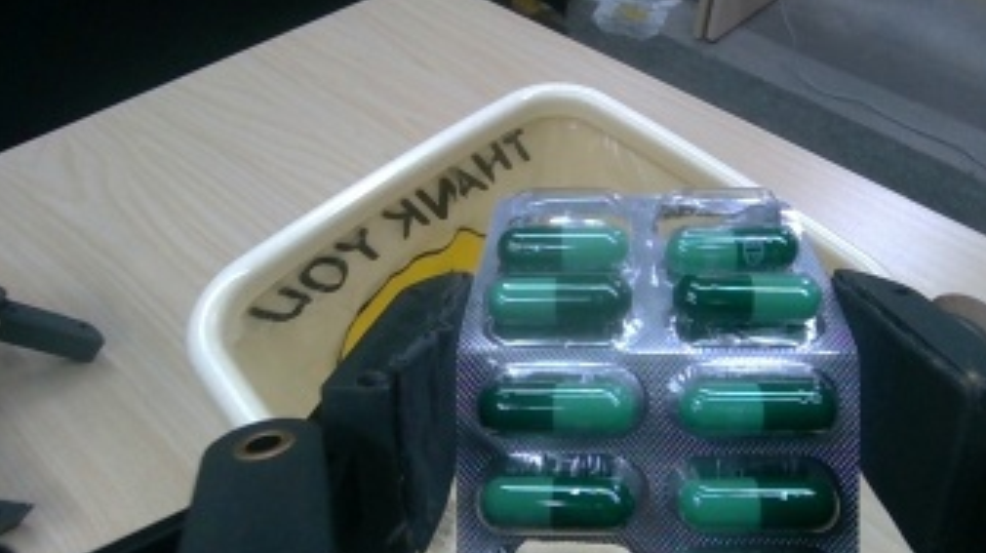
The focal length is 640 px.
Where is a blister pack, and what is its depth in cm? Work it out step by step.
Location: (656, 358)
Edge pixels: (457, 405), (855, 405)
Apparent span = 855 − 457 = 398 px
Real span ≈ 4.9 cm
Distance = focal length × real span ÷ apparent span = 640 × 4.9 ÷ 398 = 7.9 cm
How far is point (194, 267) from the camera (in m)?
0.36
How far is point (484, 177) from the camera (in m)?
0.24
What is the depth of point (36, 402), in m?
0.30
